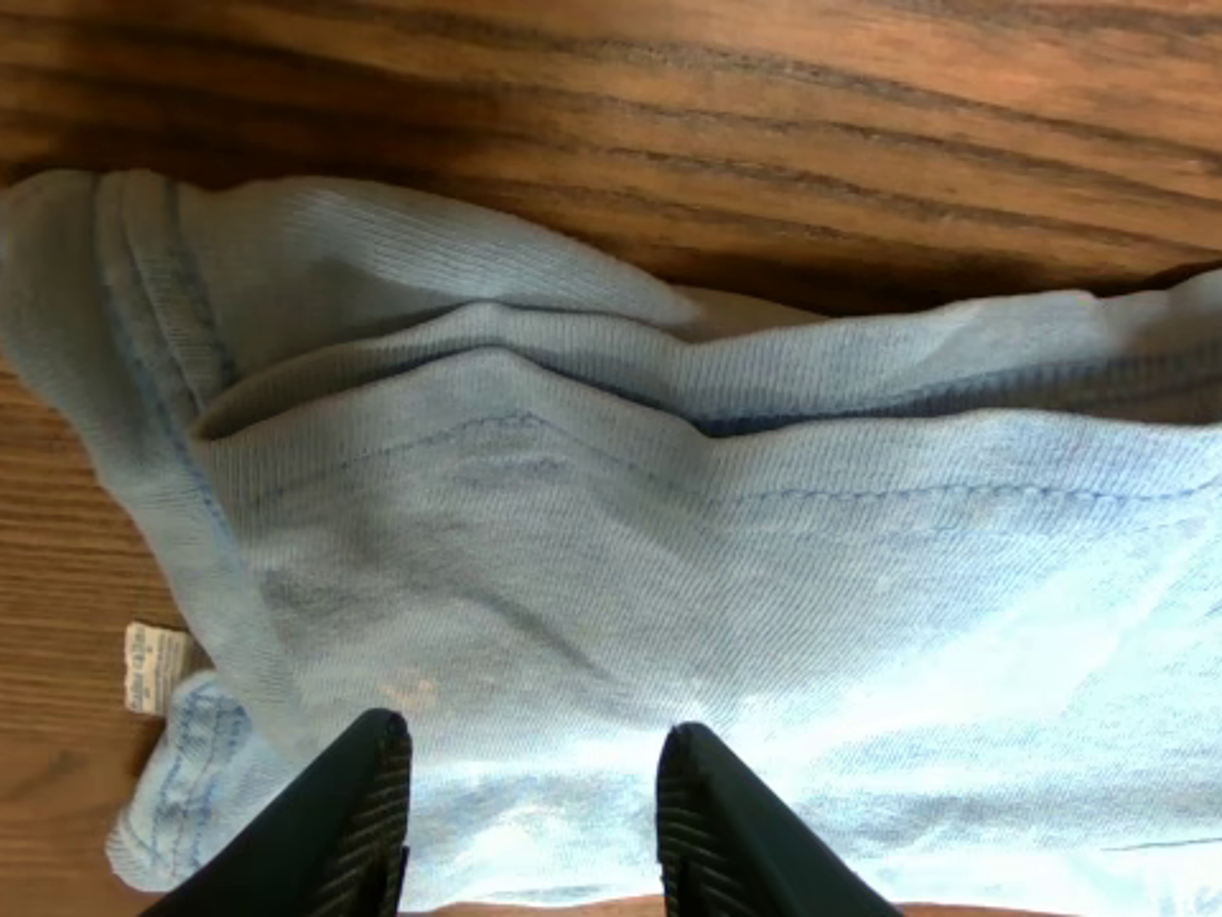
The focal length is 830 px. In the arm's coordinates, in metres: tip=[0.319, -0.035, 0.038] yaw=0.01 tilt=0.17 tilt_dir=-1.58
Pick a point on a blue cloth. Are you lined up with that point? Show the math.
Blue cloth: pixel (563, 505)
Spot straight below the gripper: (535, 547)
Offset right in the image ≈ 0.004 m
Offset up in the image ≈ 0.008 m
Image right, in the arm's axes = (cos(yaw), sin(yaw)) = (cos(0.01), sin(0.01)) = (1.000, 0.010)
Image up, in the arm's axes = (-sin(yaw), cos(yaw)) = (-0.010, 1.000)
Move = offset right * image right + offset up * image up = 0.004 * (1.000, 0.010) + 0.008 * (-0.010, 1.000) = (0.004, 0.008) m
Goal = tip + move = (0.319, -0.035) + (0.004, 0.008) = (0.323, -0.027) m
Distance to move = sqrt(0.004^2 + 0.008^2) = 0.009 m
Lined up (within 0.02 m)? 0.009 < 0.02, so yes
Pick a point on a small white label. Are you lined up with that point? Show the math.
Small white label: pixel (156, 648)
Spot straight below the gripper: (535, 547)
Offset right in the image ≈ -0.071 m
Offset up in the image ≈ -0.037 m
Image right, in the arm's axes = (cos(yaw), sin(yaw)) = (cos(0.01), sin(0.01)) = (1.000, 0.010)
Image up, in the arm's axes = (-sin(yaw), cos(yaw)) = (-0.010, 1.000)
Move = offset right * image right + offset up * image up = -0.071 * (1.000, 0.010) + (-0.037) * (-0.010, 1.000) = (-0.071, -0.038) m
Goal = tip + move = (0.319, -0.035) + (-0.071, -0.038) = (0.248, -0.073) m
Distance to move = sqrt((-0.071)^2 + (-0.038)^2) = 0.081 m
Lined up (within 0.02 m)? 0.081 >= 0.02, so no
